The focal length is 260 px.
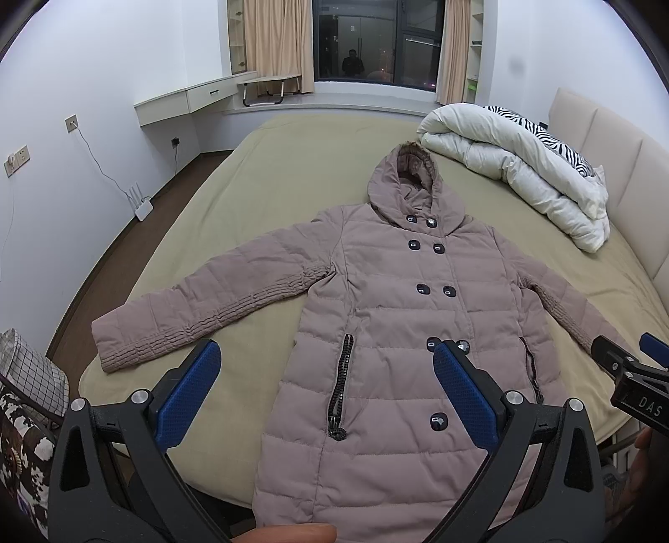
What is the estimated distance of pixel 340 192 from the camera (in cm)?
78.8

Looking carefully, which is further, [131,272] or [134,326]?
[131,272]

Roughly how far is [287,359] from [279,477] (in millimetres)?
197

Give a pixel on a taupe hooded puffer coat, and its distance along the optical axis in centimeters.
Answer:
(401,309), 45.0 centimeters

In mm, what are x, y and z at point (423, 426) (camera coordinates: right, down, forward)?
(136, 223, 303)

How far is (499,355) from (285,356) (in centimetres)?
37.8

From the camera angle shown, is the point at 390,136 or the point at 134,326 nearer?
the point at 134,326

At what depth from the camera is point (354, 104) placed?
2271mm

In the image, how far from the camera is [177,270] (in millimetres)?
551

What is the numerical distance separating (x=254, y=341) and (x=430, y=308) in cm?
32.4

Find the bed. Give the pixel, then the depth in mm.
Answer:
(267,176), 873 mm

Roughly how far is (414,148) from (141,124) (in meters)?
1.933

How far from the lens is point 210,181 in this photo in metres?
0.864

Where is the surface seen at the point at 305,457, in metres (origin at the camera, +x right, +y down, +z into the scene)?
(-0.032, 0.254, 0.281)

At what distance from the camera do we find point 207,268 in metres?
0.523

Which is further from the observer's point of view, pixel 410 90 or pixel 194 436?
pixel 410 90

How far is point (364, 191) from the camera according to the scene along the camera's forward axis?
79.7 cm

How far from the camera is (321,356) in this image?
0.399m

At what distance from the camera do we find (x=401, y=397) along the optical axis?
33.8cm
